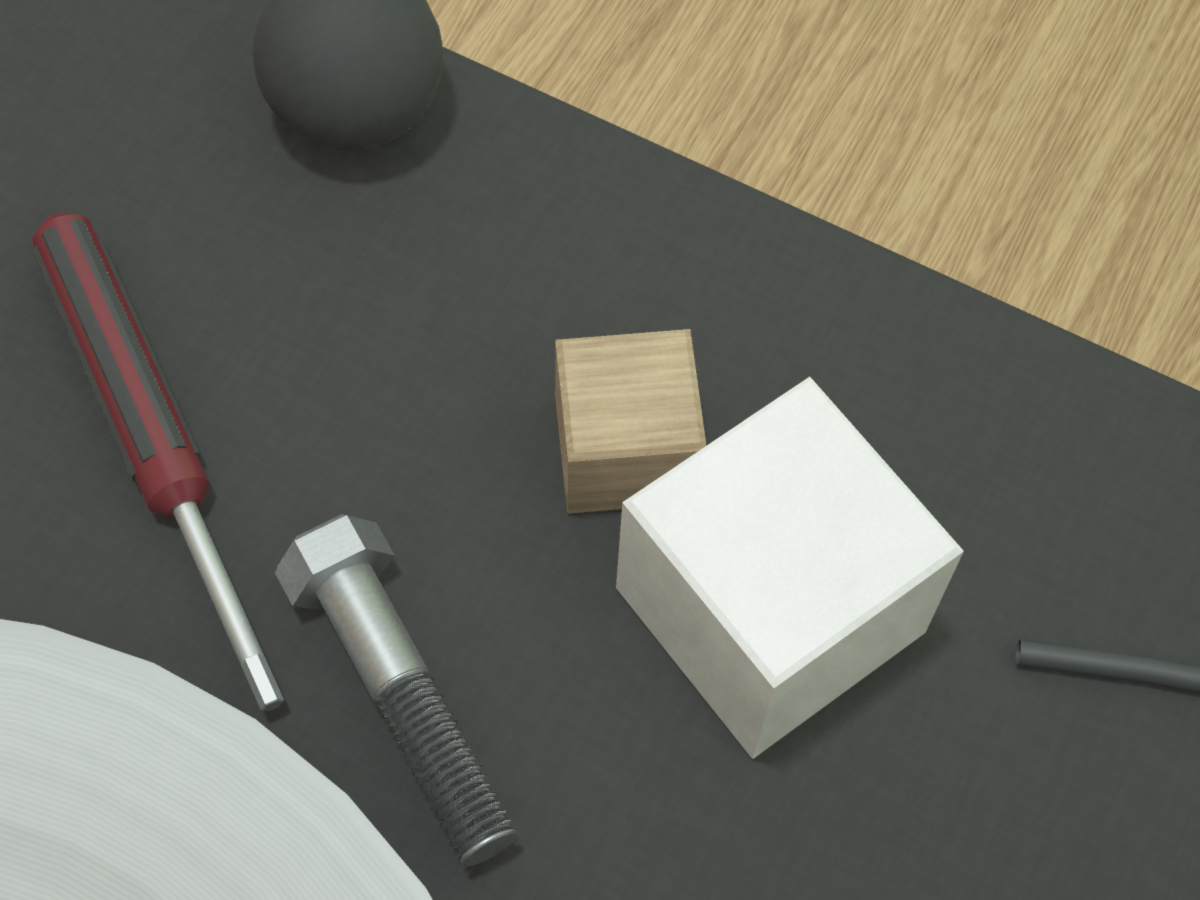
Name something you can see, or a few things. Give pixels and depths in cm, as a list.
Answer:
- screwdriver (141, 412): 39.4 cm
- cube (624, 413): 38.1 cm

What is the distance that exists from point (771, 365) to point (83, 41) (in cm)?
17.0

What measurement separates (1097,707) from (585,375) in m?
0.117

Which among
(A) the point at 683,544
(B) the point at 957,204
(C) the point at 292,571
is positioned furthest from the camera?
(B) the point at 957,204

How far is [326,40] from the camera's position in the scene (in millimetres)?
404

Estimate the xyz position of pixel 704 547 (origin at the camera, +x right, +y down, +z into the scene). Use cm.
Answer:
(1.8, 1.7, 35.2)

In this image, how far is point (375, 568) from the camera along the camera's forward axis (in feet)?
1.268

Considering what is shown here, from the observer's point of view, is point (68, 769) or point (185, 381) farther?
point (185, 381)

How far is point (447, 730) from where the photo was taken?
0.366m

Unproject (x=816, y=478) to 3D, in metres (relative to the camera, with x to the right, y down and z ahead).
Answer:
(0.038, 0.005, 0.358)

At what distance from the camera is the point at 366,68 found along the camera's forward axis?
0.406 meters

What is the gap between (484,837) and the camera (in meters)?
0.358

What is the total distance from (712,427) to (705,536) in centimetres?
6.1

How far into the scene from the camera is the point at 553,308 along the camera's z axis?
1.382 feet

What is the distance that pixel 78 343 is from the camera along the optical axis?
15.94 inches

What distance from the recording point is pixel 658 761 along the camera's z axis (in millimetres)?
379

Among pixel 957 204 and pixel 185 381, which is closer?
pixel 185 381

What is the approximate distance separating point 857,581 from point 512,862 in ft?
0.273
